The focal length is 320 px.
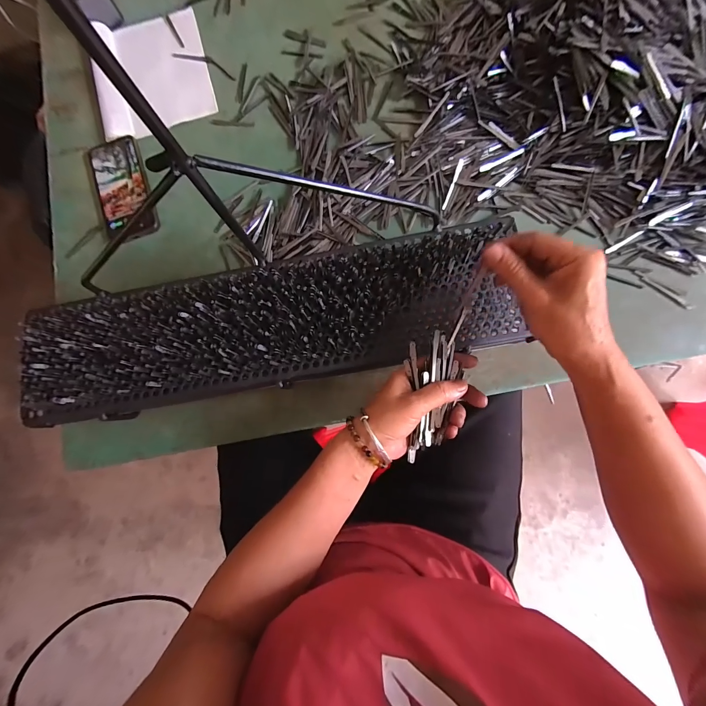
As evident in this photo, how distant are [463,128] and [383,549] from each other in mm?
556

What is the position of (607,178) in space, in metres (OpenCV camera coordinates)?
(0.334, -0.230, 0.421)

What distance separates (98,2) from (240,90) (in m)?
0.251

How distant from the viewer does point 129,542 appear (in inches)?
41.85

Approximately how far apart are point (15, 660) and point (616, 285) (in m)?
1.850

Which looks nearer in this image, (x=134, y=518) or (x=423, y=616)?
(x=423, y=616)

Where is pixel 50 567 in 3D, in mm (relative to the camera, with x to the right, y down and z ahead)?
(-1056, 748, 1121)

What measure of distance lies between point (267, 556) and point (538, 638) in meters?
0.213

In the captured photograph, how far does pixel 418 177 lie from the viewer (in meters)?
0.448

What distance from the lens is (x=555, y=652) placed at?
0.657 ft

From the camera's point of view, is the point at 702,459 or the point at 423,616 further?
the point at 702,459

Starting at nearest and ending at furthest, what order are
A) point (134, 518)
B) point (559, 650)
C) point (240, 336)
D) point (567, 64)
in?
point (559, 650) → point (240, 336) → point (567, 64) → point (134, 518)

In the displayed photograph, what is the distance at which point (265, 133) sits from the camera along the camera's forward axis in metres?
0.484

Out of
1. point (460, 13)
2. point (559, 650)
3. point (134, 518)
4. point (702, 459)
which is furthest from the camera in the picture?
point (134, 518)

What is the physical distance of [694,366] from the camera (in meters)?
0.968

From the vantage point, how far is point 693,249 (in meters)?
0.408

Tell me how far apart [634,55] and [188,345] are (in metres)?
0.620

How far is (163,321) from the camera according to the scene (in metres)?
0.360

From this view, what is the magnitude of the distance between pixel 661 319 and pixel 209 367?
0.559 metres

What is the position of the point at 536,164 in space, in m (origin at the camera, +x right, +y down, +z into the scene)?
(0.246, -0.253, 0.431)

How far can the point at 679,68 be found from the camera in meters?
0.382

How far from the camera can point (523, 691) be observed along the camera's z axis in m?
0.183

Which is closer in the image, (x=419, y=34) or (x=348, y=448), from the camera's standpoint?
(x=348, y=448)
